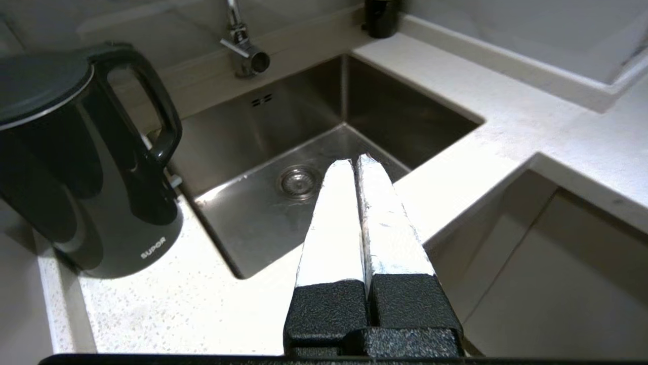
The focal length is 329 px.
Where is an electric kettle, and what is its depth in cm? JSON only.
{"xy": [75, 162], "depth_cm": 29.2}
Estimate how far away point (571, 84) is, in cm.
59.8
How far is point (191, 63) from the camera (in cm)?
68.4
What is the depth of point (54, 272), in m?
0.36
